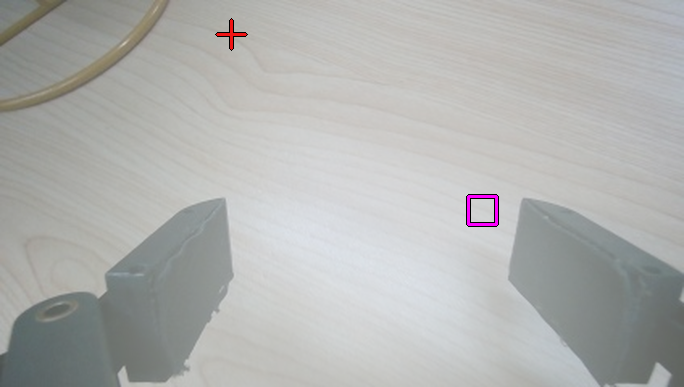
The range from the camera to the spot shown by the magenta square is 12.6 cm.
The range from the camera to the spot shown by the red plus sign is 18.6 cm.
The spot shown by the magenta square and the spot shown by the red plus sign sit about 15.5 cm from each other.
